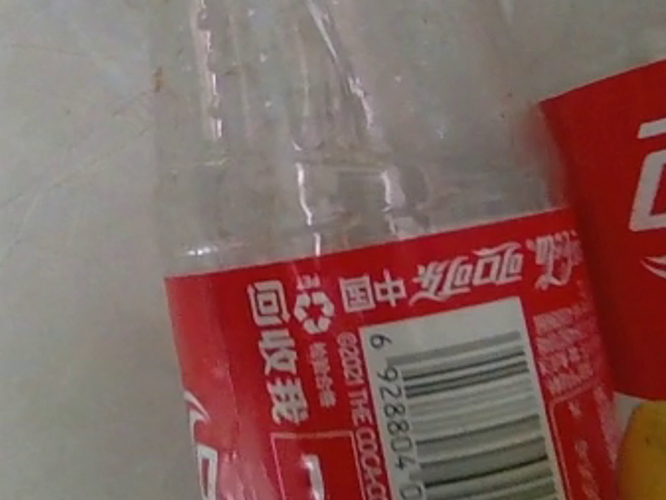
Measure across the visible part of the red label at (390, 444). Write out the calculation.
Actual size ≈ 5.4 cm
Opposite edges: (200, 477), (611, 408)
Apparent size = √((611 - 200)² + (477 - 408)²) = 417 px
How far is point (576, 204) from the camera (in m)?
0.111
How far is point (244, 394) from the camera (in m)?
0.095
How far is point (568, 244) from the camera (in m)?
0.098
